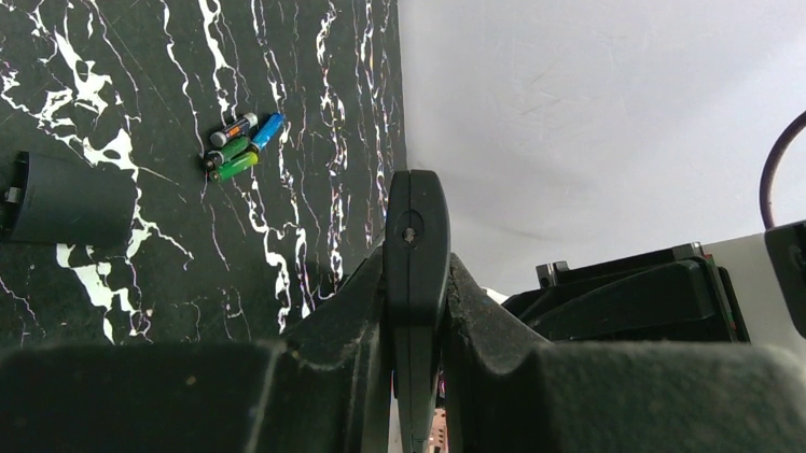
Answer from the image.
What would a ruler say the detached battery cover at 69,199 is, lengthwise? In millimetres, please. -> I'd put the detached battery cover at 69,199 at 57 millimetres.
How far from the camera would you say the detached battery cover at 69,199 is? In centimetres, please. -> About 21.3 centimetres.
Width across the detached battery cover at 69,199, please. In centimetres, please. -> Approximately 3.8 centimetres.
